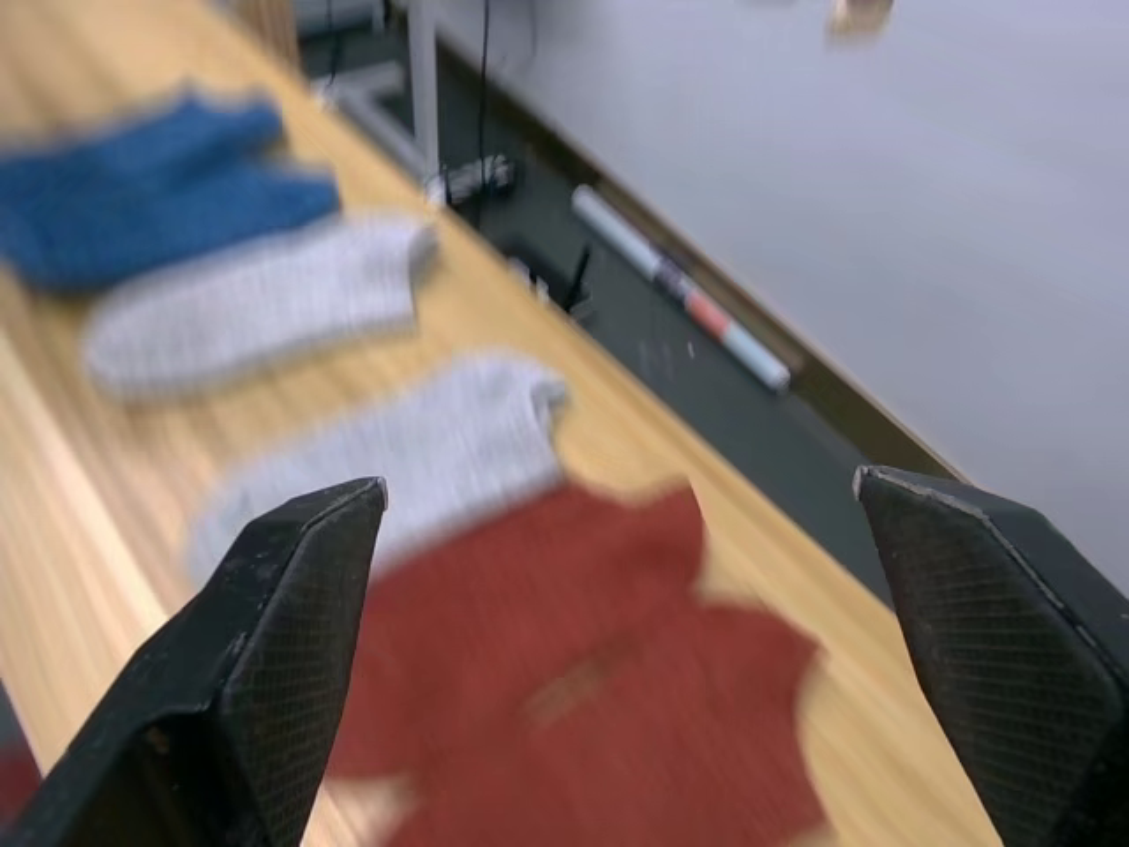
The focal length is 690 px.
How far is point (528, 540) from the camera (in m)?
0.307
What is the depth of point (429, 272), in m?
0.419
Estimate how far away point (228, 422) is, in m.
0.335
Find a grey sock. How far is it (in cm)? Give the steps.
Position in the image: (194, 325)
Opposite edges: (84, 358), (434, 252)
Apparent span = √((434 - 84)² + (358 - 252)²) = 366 px
True span ≈ 19.8 cm
Distance from the camera = focal length × true span / apparent span = 690 × 19.8 / 366 = 37.3 cm
